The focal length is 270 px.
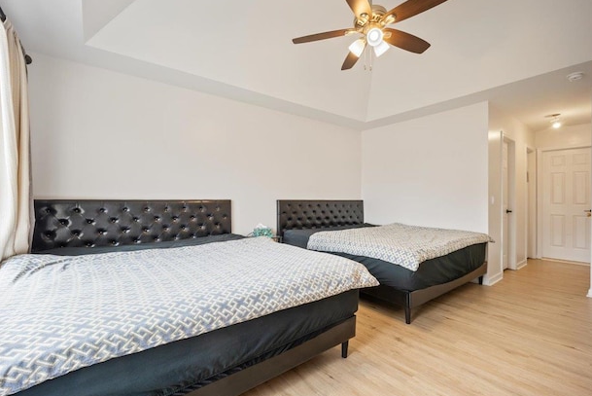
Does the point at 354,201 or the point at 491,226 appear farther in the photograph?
the point at 354,201

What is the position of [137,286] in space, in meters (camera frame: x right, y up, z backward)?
(-0.83, -0.46, -1.41)

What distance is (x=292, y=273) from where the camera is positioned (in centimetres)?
165

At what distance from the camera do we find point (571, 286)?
11.9 feet

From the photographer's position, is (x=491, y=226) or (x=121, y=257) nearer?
(x=121, y=257)

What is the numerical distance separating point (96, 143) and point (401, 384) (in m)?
3.41

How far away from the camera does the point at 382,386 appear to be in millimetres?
1745

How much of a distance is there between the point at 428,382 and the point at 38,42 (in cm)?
412

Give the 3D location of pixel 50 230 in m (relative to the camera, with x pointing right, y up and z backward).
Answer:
(-2.25, -0.29, -2.44)

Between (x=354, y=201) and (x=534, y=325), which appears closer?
(x=534, y=325)

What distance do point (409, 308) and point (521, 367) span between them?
0.84m

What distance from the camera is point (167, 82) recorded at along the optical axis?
121 inches

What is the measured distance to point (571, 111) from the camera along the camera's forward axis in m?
4.12

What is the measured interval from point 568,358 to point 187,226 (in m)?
3.64

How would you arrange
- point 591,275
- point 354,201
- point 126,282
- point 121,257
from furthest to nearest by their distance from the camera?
point 354,201, point 591,275, point 121,257, point 126,282

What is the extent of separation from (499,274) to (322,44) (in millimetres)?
4127

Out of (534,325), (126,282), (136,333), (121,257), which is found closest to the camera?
(136,333)

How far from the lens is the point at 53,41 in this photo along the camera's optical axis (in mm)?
2344

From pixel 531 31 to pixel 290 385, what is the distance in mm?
3939

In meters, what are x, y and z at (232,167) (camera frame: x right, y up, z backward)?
(-0.87, 0.41, -3.66)

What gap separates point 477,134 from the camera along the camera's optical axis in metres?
3.74

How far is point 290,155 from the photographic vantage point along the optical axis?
4281mm

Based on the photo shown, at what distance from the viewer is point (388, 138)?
192 inches
